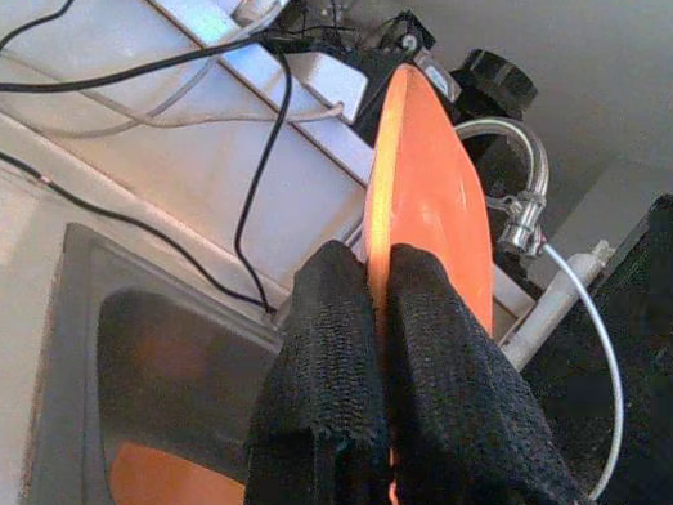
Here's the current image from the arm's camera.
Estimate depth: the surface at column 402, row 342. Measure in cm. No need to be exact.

That's 7cm.

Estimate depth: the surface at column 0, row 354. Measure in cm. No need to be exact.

That's 25cm.

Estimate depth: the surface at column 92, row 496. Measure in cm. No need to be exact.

That's 22cm.

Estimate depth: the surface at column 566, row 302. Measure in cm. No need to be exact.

That's 71cm.

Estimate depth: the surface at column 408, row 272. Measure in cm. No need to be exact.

That's 8cm.

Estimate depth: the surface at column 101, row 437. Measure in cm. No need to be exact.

That's 25cm.

